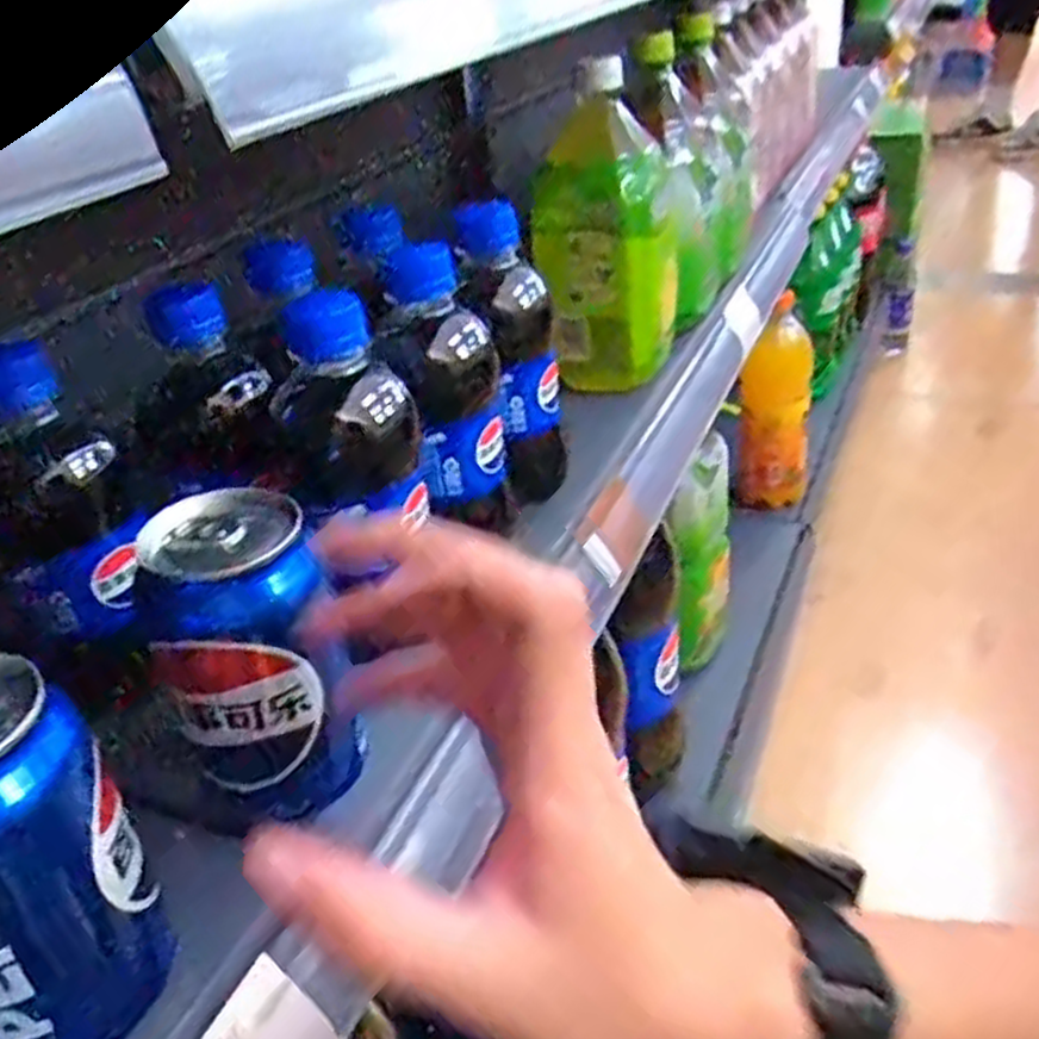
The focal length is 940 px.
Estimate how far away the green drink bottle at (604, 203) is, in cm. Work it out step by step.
Edge pixels: (585, 59), (619, 392)
True size ≈ 21.7 cm
Size in the image = sqrt((619 - 585)^2 + (392 - 59)^2) = 335 px
Depth = focal length * true size / size in the image = 940 * 21.7 / 335 = 60.9 cm
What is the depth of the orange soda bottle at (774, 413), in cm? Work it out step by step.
Edge pixels: (785, 290), (772, 510)
True size ≈ 28.1 cm
Size in the image = sqrt((785 - 772)^2 + (510 - 290)^2) = 220 px
Depth = focal length * true size / size in the image = 940 * 28.1 / 220 = 120.1 cm
